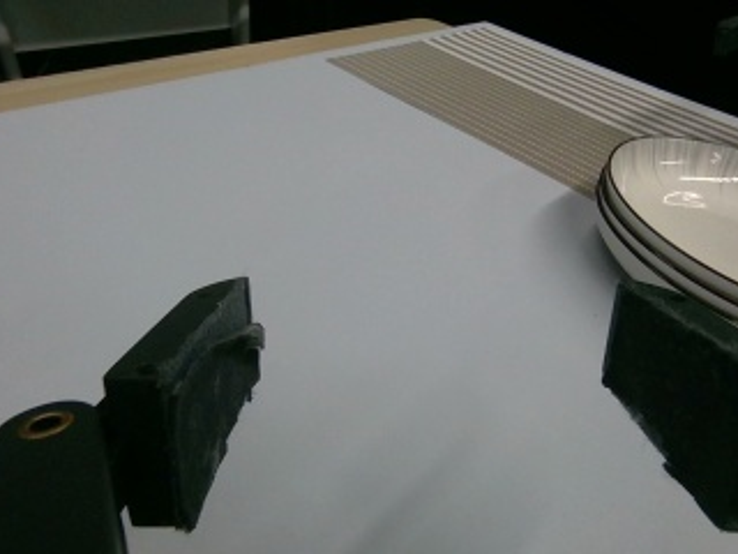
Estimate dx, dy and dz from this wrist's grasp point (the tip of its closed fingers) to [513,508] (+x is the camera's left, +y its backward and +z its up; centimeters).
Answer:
(-4.0, -7.0, -7.8)

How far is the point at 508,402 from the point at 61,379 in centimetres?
18.3

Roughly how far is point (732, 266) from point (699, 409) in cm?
28.3

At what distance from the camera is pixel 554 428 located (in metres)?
0.211

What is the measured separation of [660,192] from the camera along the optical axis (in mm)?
332

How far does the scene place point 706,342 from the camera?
73 millimetres

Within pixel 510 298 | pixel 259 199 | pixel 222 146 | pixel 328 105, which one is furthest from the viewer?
pixel 328 105

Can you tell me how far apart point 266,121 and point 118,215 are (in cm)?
14.5

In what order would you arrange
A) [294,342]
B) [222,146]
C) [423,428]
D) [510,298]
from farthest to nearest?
[222,146]
[510,298]
[294,342]
[423,428]

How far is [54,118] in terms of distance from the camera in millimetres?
340

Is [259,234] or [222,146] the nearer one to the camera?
[259,234]

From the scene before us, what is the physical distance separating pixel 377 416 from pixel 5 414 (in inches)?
5.38

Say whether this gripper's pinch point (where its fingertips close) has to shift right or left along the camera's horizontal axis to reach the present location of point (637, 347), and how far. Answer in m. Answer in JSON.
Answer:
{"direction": "right", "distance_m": 0.034}

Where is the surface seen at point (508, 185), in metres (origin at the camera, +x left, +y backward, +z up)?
(-0.101, -0.357, 0.066)

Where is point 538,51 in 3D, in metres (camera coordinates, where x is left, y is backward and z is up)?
(-0.209, -0.605, 0.277)

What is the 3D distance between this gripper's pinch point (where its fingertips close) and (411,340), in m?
0.127

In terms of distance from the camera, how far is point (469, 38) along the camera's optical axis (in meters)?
0.601

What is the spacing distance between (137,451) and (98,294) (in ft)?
0.636

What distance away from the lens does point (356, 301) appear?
0.252 meters

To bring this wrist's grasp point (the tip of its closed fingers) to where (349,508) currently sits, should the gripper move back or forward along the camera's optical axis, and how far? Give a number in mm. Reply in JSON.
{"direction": "forward", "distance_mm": 63}

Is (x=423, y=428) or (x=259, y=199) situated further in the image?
(x=259, y=199)

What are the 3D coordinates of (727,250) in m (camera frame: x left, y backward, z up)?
(-0.229, -0.308, 0.017)

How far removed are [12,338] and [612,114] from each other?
1.683ft

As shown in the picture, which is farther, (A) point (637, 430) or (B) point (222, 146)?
(B) point (222, 146)

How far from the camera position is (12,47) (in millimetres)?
1423

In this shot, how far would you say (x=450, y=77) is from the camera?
19.71 inches

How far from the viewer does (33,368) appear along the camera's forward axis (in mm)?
201
